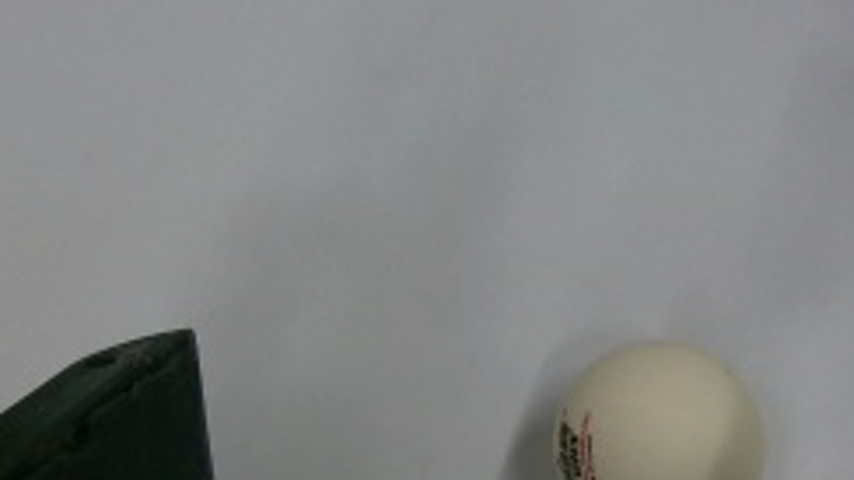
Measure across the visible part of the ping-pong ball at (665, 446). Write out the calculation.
Physical size: about 3.7 cm
Edge pixels: (554, 446), (761, 446)
Apparent size = 761 - 554 = 207 px
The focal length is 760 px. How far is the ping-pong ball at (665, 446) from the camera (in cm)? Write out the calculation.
Distance from the camera = focal length * physical size / apparent size = 760 * 3.7 / 207 = 13.6 cm
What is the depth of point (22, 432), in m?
0.07
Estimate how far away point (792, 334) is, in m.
0.18
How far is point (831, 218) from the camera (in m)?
0.19
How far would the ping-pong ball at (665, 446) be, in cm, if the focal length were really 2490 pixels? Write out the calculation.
Distance from the camera = focal length * physical size / apparent size = 2490 * 3.7 / 207 = 44.5 cm
